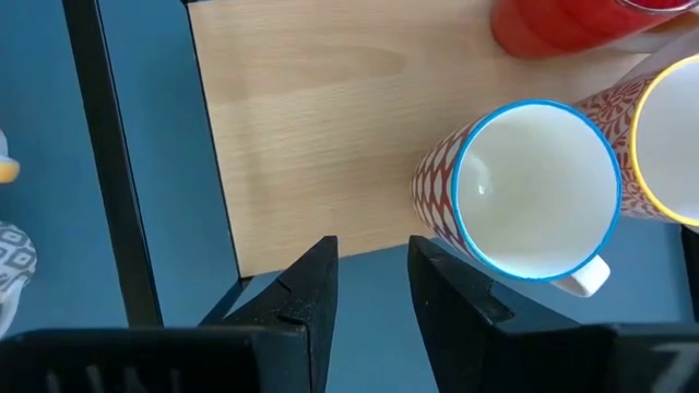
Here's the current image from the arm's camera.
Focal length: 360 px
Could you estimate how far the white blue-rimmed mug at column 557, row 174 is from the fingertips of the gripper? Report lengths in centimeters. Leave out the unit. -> 11.9
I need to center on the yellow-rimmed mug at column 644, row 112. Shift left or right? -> right
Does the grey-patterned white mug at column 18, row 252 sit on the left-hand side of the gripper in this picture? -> Yep
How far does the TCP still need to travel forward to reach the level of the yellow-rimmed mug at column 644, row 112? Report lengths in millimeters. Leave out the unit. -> 79
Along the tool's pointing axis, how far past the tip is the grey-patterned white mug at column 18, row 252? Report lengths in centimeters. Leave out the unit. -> 13.2
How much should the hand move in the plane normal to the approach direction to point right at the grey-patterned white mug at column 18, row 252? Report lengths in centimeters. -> left by 25.6 and down by 7.6
